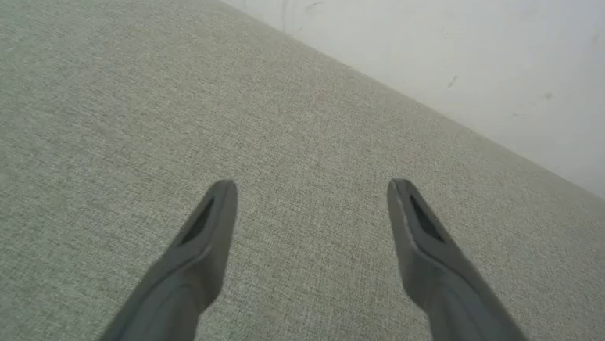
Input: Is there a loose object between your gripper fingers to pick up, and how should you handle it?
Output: No, there's nothing there to handle.
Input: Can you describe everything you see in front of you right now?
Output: I see a plain, finely textured grey surface filling most of the view, with a pale, slightly marked surface across the upper right. Two dark gripper fingers reach in from the bottom edge, and there are no loose objects in sight.
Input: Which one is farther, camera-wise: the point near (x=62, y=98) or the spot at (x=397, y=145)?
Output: The spot at (x=397, y=145).
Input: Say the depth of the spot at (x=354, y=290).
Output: 20.7 cm.
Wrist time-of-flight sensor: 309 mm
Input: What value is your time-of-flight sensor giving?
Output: 309 mm
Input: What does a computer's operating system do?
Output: It manages the computer's hardware and lets other programs run on it.
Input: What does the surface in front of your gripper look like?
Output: Grey, with a fine fabric-like texture
